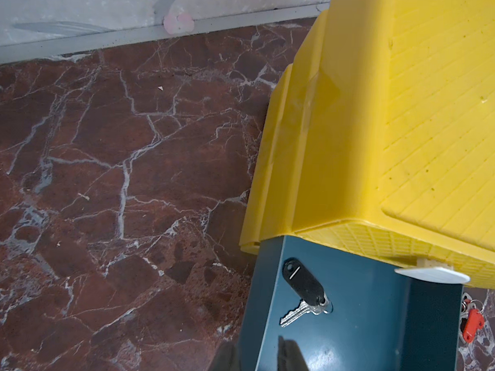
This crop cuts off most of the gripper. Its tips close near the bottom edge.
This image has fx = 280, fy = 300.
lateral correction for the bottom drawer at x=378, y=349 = right
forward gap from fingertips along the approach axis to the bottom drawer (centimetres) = 12.6
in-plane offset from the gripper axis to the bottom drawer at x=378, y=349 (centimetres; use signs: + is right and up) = [12.5, -17.0]
